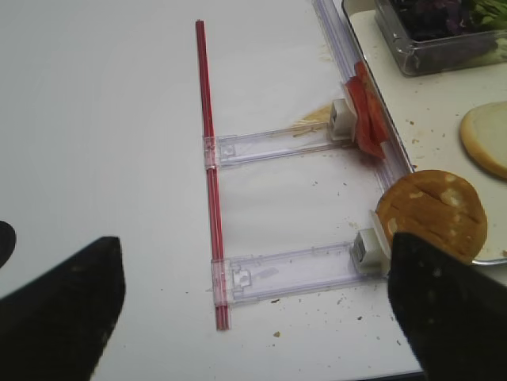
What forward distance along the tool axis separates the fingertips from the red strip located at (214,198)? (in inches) 7.8
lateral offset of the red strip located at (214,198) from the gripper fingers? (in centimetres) left 3.3
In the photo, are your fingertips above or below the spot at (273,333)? above
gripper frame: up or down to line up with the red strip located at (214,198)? down
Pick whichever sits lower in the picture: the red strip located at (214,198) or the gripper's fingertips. the gripper's fingertips
